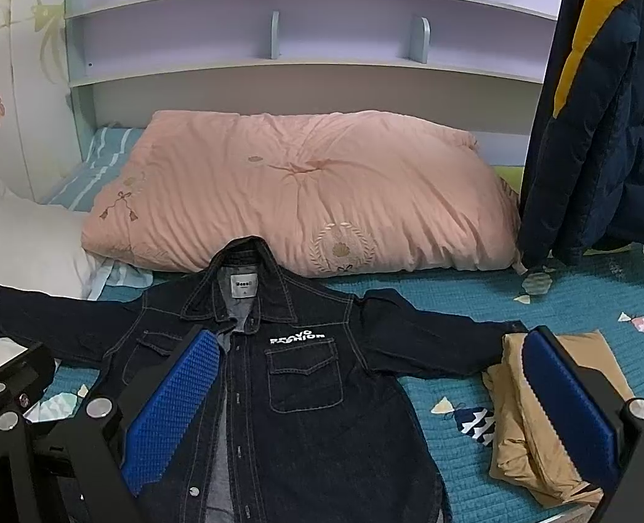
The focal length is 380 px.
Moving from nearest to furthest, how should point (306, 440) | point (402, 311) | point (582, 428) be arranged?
point (582, 428)
point (306, 440)
point (402, 311)

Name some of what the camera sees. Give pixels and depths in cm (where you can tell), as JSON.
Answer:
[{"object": "dark denim jacket", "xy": [300, 414], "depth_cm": 54.0}, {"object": "folded tan garment", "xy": [547, 426]}]

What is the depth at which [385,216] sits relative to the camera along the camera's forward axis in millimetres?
730

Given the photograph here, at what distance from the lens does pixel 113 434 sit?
0.072m

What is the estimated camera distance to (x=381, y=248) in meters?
0.743

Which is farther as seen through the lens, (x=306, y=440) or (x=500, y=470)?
(x=306, y=440)

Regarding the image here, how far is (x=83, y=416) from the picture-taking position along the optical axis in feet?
0.234

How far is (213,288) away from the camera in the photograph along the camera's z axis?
736 mm

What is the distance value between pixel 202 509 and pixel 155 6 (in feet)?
5.522

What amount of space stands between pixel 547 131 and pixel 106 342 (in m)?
0.840

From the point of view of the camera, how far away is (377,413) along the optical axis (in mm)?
531

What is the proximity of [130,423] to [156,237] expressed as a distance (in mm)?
744

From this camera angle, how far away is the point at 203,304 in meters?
0.721

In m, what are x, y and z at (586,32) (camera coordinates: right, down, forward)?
(0.349, -0.301, 0.350)

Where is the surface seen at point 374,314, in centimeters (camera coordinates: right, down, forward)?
(9.4, 9.7, 69.5)

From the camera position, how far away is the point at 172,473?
1.480 feet

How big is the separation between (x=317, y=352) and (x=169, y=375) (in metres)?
0.552

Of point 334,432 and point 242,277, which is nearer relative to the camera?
point 334,432
